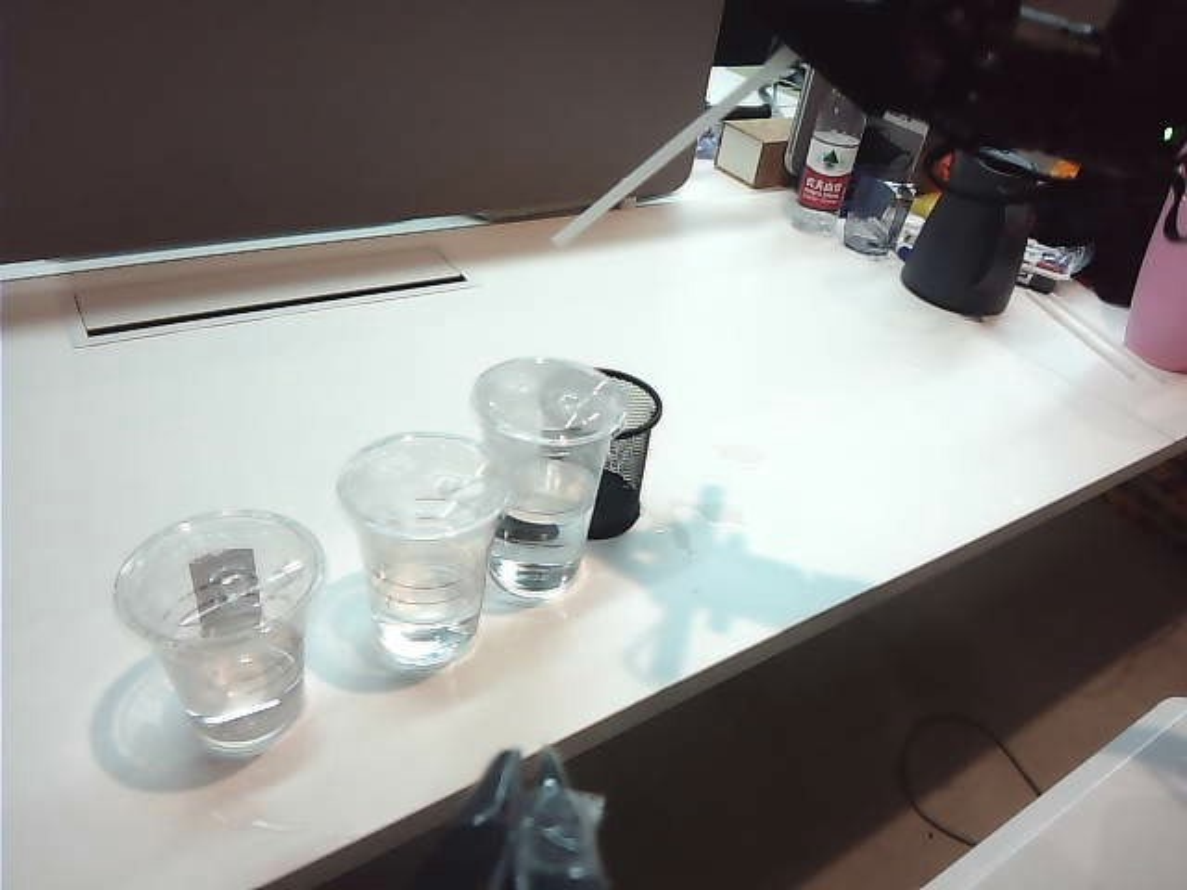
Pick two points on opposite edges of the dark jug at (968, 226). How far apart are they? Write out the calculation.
Real span: about 11.8 cm
Edge pixels: (932, 212), (1025, 249)
Span in the image = sqrt((1025 - 932)^2 + (249 - 212)^2) = 100 px
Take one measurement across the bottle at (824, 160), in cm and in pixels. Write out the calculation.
Real span: about 6.4 cm
Edge pixels: (808, 156), (852, 168)
Span in the image = sqrt((852 - 808)^2 + (168 - 156)^2) = 46 px
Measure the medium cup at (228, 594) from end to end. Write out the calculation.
Real span: about 11.7 cm
Edge pixels: (182, 524), (299, 702)
Span in the image = sqrt((299 - 182)^2 + (702 - 524)^2) = 213 px
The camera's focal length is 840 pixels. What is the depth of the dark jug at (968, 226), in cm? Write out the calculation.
Distance = focal length * real span / span in the image = 840 * 11.8 / 100 = 99.1 cm
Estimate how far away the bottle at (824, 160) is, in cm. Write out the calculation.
Distance = focal length * real span / span in the image = 840 * 6.4 / 46 = 116.9 cm
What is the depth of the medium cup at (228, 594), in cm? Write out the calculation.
Distance = focal length * real span / span in the image = 840 * 11.7 / 213 = 46.1 cm
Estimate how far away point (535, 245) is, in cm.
106.7
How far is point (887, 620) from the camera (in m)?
1.66
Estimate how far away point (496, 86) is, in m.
0.99
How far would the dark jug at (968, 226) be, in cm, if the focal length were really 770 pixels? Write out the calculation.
Distance = focal length * real span / span in the image = 770 * 11.8 / 100 = 90.9 cm
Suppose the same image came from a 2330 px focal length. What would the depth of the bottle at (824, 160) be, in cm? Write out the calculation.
Distance = focal length * real span / span in the image = 2330 * 6.4 / 46 = 324.2 cm
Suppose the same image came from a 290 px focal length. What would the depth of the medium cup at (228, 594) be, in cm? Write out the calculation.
Distance = focal length * real span / span in the image = 290 * 11.7 / 213 = 15.9 cm
